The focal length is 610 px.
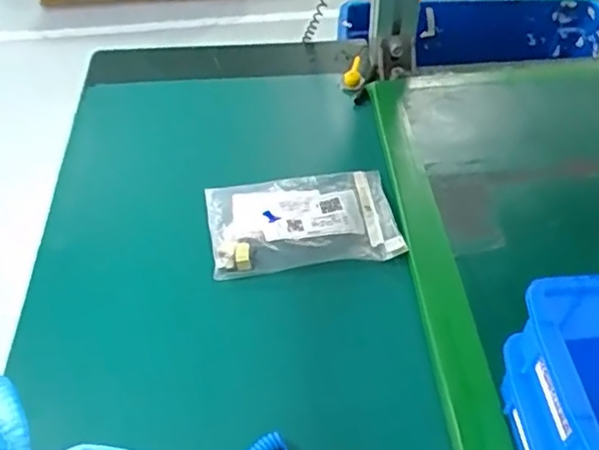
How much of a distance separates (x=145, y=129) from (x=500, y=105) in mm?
363

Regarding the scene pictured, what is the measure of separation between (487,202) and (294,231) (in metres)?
0.151

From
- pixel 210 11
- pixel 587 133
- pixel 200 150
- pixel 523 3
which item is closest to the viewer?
pixel 587 133

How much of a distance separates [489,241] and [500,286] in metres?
0.035

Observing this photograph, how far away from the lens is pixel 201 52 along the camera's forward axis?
2.003 feet

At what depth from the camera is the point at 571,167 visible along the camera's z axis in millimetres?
491

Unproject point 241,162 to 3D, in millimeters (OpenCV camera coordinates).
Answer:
(-70, -75, 726)

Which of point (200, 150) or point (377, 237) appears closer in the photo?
point (377, 237)

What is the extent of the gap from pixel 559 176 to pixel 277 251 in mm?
234

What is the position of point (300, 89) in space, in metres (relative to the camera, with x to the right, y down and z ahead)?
(0.001, -0.135, 0.606)

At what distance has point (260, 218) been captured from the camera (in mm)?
466

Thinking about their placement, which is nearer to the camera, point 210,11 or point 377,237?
point 377,237

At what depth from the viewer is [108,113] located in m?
0.634

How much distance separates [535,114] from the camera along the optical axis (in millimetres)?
519

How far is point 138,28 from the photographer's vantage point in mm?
1410

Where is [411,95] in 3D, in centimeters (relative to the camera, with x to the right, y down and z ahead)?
(10.3, -11.9, 55.9)

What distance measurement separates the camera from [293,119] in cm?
66.8

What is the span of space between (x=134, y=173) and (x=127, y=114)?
11.0 centimetres

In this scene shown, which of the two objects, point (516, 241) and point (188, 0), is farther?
point (188, 0)

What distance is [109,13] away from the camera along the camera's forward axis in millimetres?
1307

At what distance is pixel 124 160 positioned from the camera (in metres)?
0.717

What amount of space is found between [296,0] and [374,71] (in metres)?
1.075

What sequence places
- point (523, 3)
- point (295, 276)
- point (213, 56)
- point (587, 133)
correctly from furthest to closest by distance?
point (523, 3)
point (213, 56)
point (587, 133)
point (295, 276)
